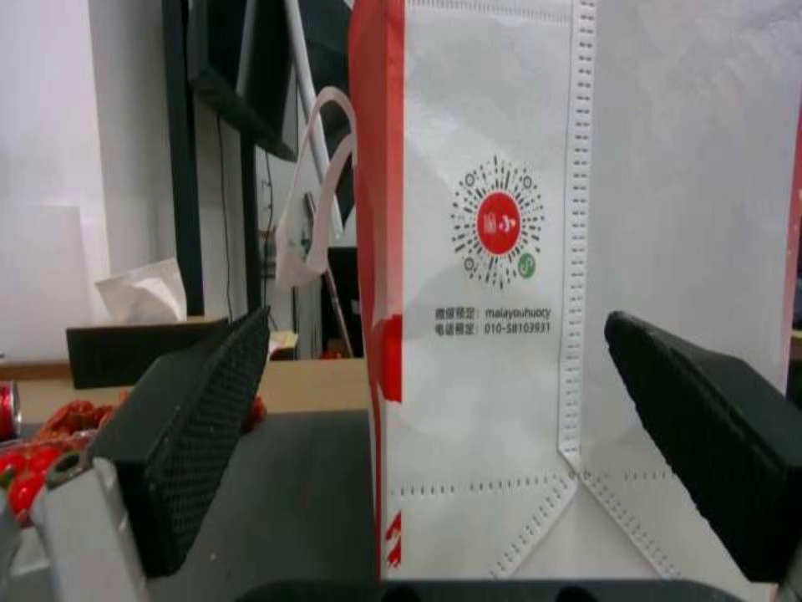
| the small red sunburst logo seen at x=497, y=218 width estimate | 1.5 in |
